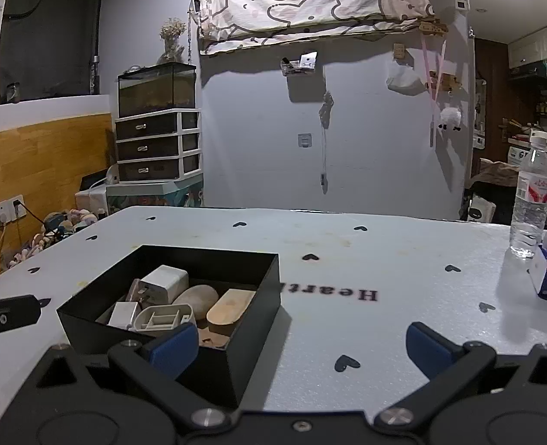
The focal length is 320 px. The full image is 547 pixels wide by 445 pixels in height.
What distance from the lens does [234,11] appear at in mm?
1129

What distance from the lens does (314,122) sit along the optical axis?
4.032ft

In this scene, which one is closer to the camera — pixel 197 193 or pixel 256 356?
pixel 256 356

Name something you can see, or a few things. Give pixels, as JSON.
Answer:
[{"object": "clear water bottle", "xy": [529, 205]}]

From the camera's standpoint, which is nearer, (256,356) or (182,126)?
(256,356)

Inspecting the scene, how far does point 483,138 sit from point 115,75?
10.755ft

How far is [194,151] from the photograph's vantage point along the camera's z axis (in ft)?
4.35

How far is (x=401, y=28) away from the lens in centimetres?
97.4

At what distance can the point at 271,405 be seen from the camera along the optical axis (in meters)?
0.24

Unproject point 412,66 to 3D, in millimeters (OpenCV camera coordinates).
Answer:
(506, -600, 1035)

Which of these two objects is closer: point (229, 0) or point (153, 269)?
point (153, 269)

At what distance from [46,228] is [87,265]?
0.74 metres

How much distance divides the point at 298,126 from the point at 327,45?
1.170 feet

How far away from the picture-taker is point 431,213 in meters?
1.18

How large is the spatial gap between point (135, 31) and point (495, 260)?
1.71 metres

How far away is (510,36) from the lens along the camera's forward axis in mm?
2049

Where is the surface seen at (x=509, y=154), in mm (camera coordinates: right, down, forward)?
(2189, -689, 2387)

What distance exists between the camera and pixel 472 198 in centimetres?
107.5
